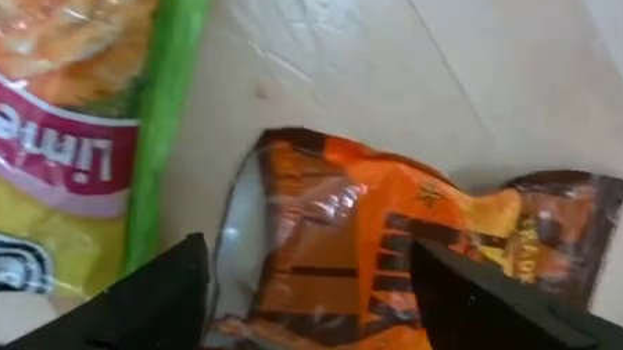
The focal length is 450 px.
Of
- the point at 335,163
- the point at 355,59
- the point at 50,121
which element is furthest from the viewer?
the point at 355,59

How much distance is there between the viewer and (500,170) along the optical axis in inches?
5.57

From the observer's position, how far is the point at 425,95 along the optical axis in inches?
5.28

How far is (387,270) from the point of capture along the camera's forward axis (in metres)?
0.115

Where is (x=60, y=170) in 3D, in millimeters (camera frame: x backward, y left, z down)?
(-89, 52, -1)

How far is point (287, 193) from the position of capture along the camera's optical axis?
104 millimetres

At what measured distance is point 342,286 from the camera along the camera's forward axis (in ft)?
0.364

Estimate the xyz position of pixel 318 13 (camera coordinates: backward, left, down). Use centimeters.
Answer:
(-12.6, -0.2, -4.5)

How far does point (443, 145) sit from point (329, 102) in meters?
0.036

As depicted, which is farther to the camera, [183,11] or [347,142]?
[347,142]

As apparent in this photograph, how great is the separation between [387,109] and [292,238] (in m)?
0.051

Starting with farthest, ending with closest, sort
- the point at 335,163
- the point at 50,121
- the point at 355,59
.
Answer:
the point at 355,59, the point at 335,163, the point at 50,121

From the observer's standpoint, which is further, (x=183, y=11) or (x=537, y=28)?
(x=537, y=28)

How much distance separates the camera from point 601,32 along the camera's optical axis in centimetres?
14.1

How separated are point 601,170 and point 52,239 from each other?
15.6 cm

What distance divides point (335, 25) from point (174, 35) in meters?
0.051

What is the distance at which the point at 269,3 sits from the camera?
123 mm

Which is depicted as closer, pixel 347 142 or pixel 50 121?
pixel 50 121

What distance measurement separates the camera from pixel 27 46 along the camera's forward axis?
81 millimetres

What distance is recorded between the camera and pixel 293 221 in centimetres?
10.4

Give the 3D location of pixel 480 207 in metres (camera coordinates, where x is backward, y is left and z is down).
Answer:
(-0.124, -0.044, 0.009)

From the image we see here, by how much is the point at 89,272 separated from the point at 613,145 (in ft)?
0.505

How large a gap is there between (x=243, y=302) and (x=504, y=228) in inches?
2.91
